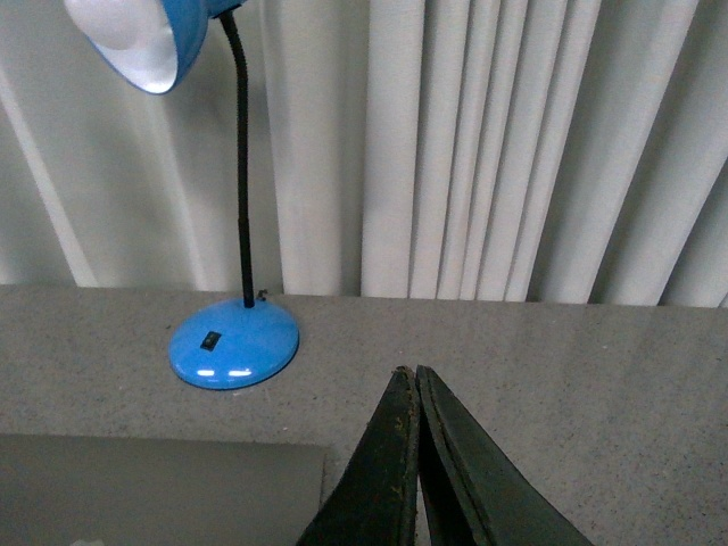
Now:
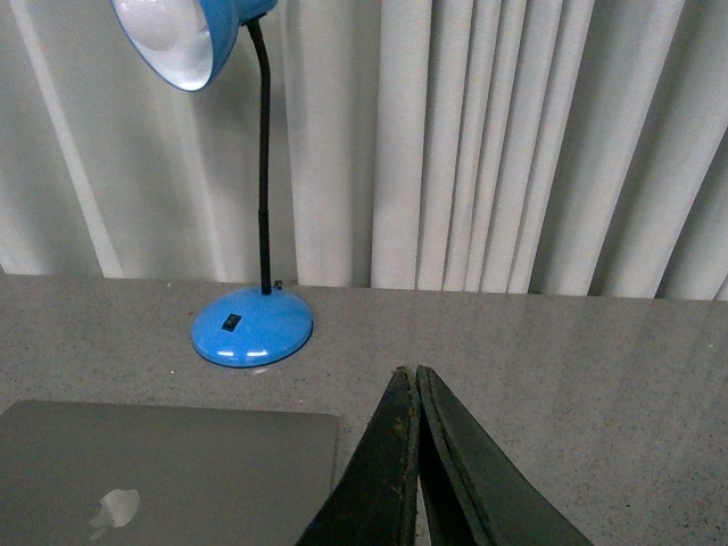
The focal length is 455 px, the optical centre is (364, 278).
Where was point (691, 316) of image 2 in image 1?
[695, 326]
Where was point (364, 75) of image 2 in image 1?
[352, 72]
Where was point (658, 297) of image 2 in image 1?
[661, 305]
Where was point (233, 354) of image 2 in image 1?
[214, 374]
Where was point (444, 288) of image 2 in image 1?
[438, 296]
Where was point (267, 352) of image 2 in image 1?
[250, 371]
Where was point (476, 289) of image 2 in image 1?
[471, 297]
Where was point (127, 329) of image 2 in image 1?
[100, 346]
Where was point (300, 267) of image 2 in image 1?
[286, 275]
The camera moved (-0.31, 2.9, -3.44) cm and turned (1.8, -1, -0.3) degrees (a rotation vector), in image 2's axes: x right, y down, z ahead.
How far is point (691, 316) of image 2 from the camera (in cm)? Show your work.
Same point in image 1: (695, 326)
Lens distortion: small
With the camera's turn undone = (695, 326) rotated by (-1.8, 1, 0.3) degrees = (708, 343)
Parallax in y = 343 - 316 = 27 px
Pixels from centre = 343 - 278 = 65 px
Depth = (focal length · move down - pixels from centre · move ahead) / parallax = (455 · 2.9 - 65 · (-3.44)) / 27 = (1319.5 - (-223.6)) / 27 = 1543.1 / 27 = 57.2 cm
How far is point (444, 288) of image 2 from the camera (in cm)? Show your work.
Same point in image 1: (438, 296)
Lens distortion: small
With the camera's turn undone = (438, 296) rotated by (-1.8, 1, 0.3) degrees = (446, 311)
Parallax in y = 311 - 288 = 23 px
Pixels from centre = 311 - 278 = 33 px
Depth = (focal length · move down - pixels from centre · move ahead) / parallax = (455 · 2.9 - 33 · (-3.44)) / 23 = (1319.5 - (-113.52)) / 23 = 1433.02 / 23 = 62.3 cm
